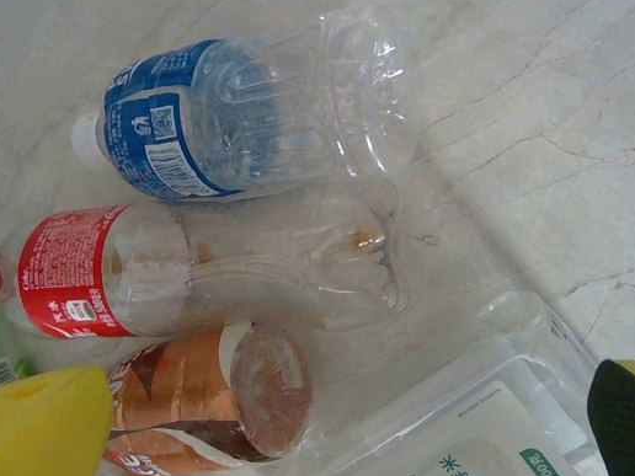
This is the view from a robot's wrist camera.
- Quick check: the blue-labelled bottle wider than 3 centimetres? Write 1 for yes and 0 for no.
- 1
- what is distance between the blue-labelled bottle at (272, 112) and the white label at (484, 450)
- about 13.8 centimetres
